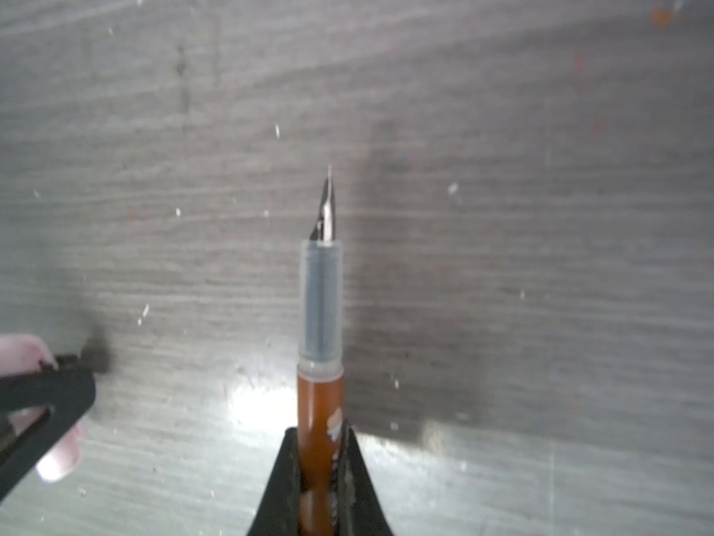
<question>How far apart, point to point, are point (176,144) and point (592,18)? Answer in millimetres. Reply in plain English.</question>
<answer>Point (176,144) and point (592,18) sit about 116 millimetres from each other.</answer>
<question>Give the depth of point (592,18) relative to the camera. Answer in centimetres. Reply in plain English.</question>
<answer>Point (592,18) sits 7.7 centimetres from the camera.</answer>
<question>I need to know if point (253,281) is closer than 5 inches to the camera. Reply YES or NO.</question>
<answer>YES</answer>
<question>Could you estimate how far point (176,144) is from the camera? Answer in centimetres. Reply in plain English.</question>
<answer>The z-distance from the camera to point (176,144) is 9.4 centimetres.</answer>
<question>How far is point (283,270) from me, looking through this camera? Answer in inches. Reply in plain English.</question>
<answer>Measured from the camera, point (283,270) is 3.8 inches away.</answer>
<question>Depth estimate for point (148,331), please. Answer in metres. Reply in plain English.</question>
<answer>The camera is separated from point (148,331) by 0.107 metres.</answer>
